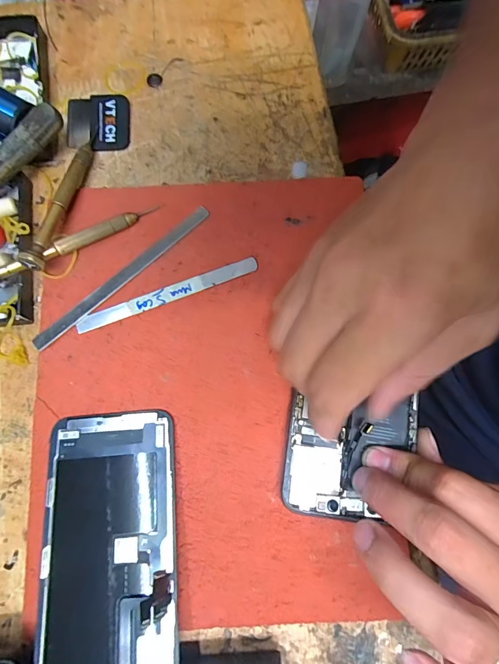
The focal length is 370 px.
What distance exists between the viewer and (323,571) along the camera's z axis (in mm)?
196

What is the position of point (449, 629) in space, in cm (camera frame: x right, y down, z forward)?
(7.0, 10.4, 12.9)

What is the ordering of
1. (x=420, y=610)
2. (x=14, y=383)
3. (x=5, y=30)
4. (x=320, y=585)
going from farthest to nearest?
(x=5, y=30), (x=14, y=383), (x=320, y=585), (x=420, y=610)

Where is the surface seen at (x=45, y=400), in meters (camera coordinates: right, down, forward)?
(-0.117, 0.039, 0.212)

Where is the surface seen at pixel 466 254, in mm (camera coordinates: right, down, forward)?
(73, -26, 124)

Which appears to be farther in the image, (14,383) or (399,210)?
(14,383)

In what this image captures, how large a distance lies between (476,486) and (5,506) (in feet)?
0.794

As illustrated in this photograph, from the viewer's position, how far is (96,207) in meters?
0.235

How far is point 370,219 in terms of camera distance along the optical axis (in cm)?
14.4

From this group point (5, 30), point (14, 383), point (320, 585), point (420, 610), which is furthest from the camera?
point (5, 30)

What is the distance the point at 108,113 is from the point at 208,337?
0.169m

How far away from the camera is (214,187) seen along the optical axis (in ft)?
0.782

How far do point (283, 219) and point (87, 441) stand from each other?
0.579 ft

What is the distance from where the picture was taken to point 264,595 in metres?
0.194

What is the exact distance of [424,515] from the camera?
0.153m

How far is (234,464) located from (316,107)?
9.53 inches

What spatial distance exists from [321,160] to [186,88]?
4.25 inches

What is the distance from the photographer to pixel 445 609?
13.2cm

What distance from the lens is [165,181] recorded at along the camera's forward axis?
0.245m

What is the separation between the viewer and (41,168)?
0.799 ft

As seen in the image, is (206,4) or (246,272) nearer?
(246,272)

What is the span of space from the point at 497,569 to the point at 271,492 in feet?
0.344

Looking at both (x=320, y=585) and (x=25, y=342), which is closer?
(x=320, y=585)
